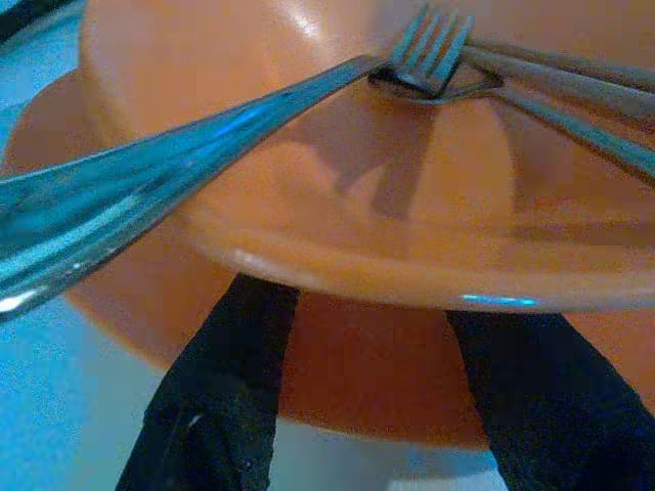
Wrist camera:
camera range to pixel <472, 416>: 7.8 cm
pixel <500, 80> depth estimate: 13.1 cm
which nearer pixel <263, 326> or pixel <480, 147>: pixel <263, 326>
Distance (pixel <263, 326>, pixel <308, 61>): 10.6 cm
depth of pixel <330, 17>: 14.6 cm
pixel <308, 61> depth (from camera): 14.2 cm
